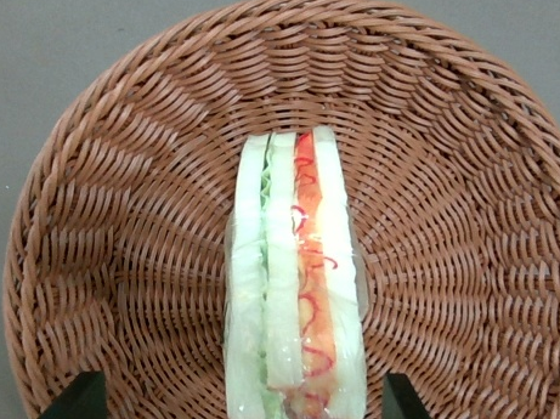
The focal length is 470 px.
1. If the gripper had to move its fingertip point to the sandwich, what x, y, z displacement in centimeters along the camera axes (x right, y forward, z up) would that be?
(1.6, 1.4, 2.7)
